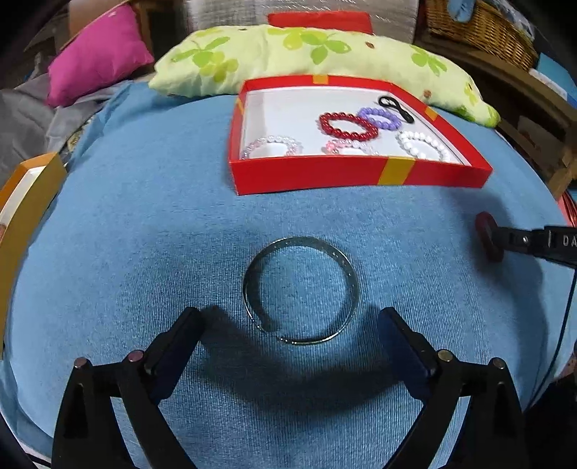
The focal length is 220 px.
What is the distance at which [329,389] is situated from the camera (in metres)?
0.09

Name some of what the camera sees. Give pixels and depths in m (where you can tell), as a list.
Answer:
- silver bangle (301, 290)
- blue bed (144, 235): 0.144 m

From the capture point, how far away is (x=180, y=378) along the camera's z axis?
0.309 feet

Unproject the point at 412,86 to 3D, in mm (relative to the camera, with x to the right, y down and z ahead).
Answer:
(237, -308, 289)

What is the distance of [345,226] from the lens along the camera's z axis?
144 millimetres

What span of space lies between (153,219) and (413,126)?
0.33 metres

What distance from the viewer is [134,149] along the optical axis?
0.23 metres

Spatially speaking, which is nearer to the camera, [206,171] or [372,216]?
[372,216]

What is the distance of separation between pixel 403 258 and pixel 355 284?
0.04m

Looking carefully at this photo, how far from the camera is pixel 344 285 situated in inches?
4.82

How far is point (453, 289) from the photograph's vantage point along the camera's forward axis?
0.12m

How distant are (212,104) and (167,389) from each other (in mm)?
381

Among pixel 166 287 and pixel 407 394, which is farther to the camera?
pixel 166 287

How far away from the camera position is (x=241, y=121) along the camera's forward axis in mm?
209

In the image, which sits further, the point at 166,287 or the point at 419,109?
the point at 419,109

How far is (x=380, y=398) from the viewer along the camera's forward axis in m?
0.09

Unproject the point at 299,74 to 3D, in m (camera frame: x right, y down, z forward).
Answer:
(0.019, -0.297, 0.294)
